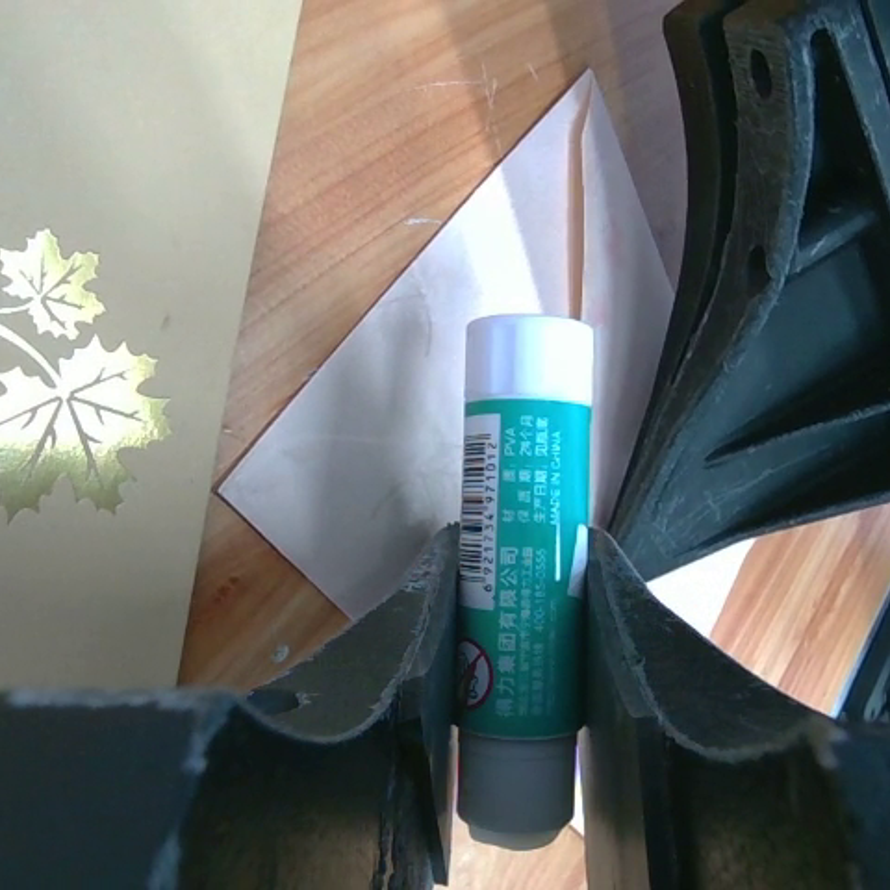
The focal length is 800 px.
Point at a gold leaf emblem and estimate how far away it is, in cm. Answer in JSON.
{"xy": [49, 277], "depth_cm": 9.2}
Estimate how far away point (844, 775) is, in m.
0.037
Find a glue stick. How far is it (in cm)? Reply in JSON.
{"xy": [529, 351], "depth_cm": 11.4}
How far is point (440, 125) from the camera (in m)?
0.136
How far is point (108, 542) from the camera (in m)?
0.102
